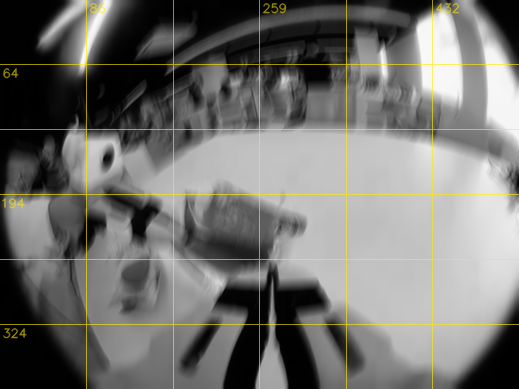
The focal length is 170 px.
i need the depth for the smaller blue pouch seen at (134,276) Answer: 8.8 inches
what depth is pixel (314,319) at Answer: 2.0 inches
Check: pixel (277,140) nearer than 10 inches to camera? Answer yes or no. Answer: no
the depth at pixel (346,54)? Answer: 145.4 inches
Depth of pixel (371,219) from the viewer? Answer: 11.9 inches
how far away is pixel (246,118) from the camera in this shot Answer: 118.2 inches
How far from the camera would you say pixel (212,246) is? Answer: 6.2 inches
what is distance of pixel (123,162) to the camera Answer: 60.0 inches
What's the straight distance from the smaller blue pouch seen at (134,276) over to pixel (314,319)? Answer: 13.8 inches
